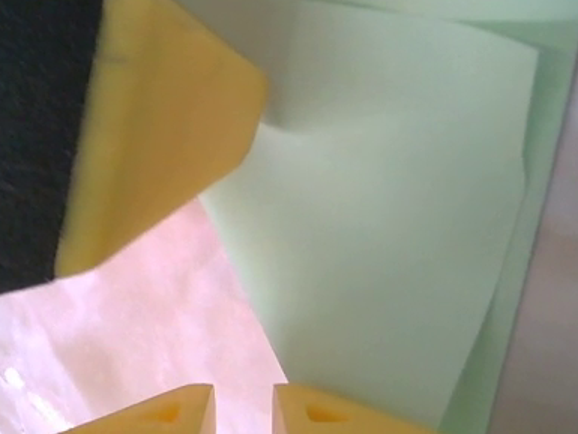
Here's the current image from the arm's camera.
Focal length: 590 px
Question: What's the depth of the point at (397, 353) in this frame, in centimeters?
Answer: 9.7 centimeters

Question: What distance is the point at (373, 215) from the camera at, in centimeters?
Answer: 9.4 centimeters

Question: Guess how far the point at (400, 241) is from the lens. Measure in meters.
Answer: 0.093 meters

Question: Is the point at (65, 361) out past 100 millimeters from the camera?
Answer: yep

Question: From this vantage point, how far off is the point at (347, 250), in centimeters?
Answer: 9.8 centimeters

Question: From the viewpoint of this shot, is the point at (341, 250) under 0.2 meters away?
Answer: yep

